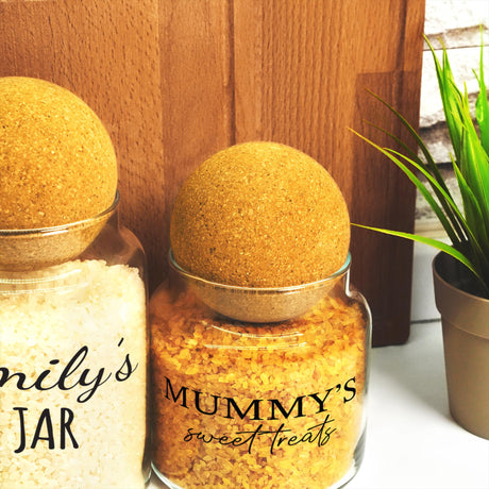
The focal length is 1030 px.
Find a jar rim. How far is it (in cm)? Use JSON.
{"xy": [259, 288], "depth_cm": 47.9}
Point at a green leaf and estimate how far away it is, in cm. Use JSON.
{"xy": [418, 185], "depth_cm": 55.0}
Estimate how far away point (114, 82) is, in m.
0.552
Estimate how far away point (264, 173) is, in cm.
48.1
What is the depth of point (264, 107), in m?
0.580
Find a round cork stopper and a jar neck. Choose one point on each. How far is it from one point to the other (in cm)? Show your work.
Round cork stopper: at (259, 218), depth ≈ 47.3 cm
Jar neck: at (263, 297), depth ≈ 48.1 cm
Offset across the image ≈ 3.7 cm
Depth offset = 48.1 − 47.3 = 0.8 cm
Total distance = √(offset across the image² + depth offset²) = √(3.7² + 0.8²) = 3.8 cm
